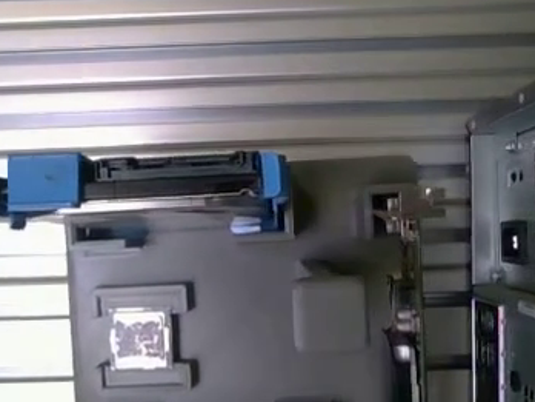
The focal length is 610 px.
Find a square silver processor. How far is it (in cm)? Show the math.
Position in the image: (140, 342)
Edge pixels: (109, 340), (171, 337)
Size in pixels = √((171 - 109)² + (340 - 337)²) = 62 px
Physical size ≈ 3.6 cm
Depth = focal length · physical size / size in pixels = 610 · 3.6 / 62 = 35.4 cm
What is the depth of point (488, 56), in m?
0.374
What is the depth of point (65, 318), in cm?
37.9
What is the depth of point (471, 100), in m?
0.374
